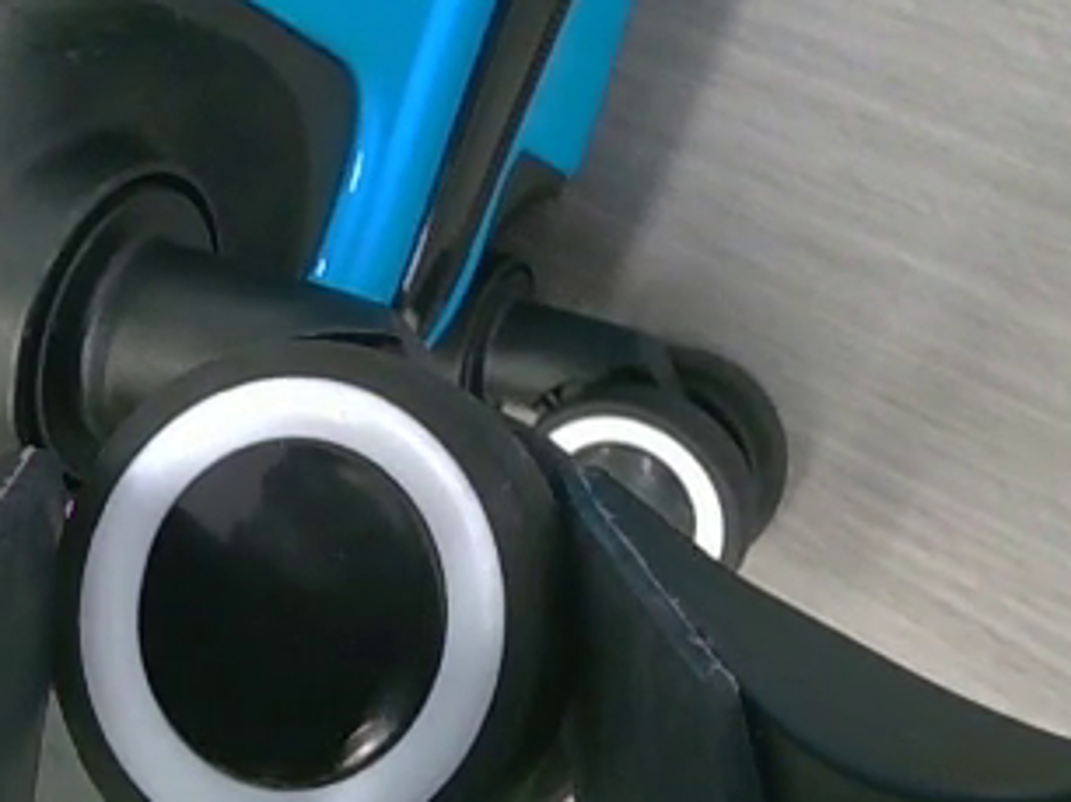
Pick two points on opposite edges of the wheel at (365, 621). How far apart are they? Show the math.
Physical span ≈ 4.7 cm
Opposite edges: (64, 621), (558, 621)
Apparent span = 558 − 64 = 494 px
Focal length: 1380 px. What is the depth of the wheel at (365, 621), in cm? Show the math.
Distance from the camera = focal length × physical span / apparent span = 1380 × 4.7 / 494 = 13.1 cm
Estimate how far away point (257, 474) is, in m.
0.13
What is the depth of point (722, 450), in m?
0.29
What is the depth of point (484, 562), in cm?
12.3
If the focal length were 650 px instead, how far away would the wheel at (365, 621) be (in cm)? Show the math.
Distance from the camera = focal length × physical span / apparent span = 650 × 4.7 / 494 = 6.2 cm
